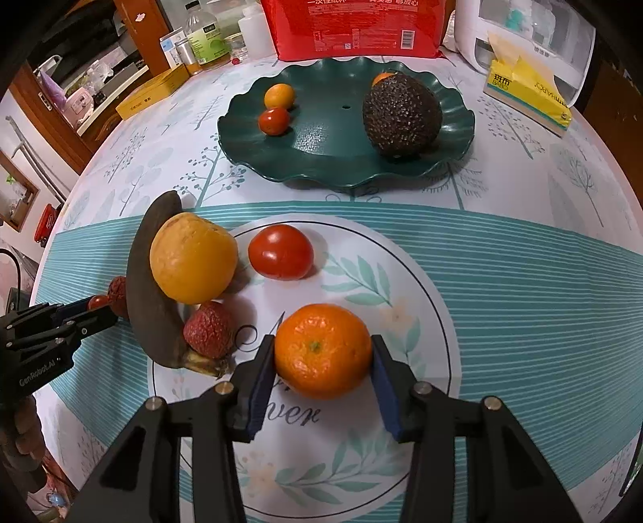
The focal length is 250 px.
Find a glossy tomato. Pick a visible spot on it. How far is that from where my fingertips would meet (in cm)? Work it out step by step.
Where the fingertips would meet: pixel (324, 344), depth ≈ 12.9 cm
Glossy tomato: pixel (280, 253), depth ≈ 12.8 cm
Ahead = object depth - fingertip depth = 12.8 - 12.9 = -0.1 cm
Right of the fingertips ≈ -2.3 cm
Down from the fingertips ≈ -4.9 cm
Total distance = sqrt(ahead^2 + right^2 + down^2) = sqrt((-0.1)^2 + (-2.3)^2 + (-4.9)^2) = 5.4 cm
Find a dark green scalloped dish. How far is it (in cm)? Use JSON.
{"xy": [326, 147], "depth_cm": 18.2}
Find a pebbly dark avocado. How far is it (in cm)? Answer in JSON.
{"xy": [400, 111], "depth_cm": 12.8}
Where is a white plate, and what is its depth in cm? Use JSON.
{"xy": [320, 460], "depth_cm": 10.7}
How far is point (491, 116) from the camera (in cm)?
19.3
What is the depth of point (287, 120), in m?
0.185
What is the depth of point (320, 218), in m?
0.162
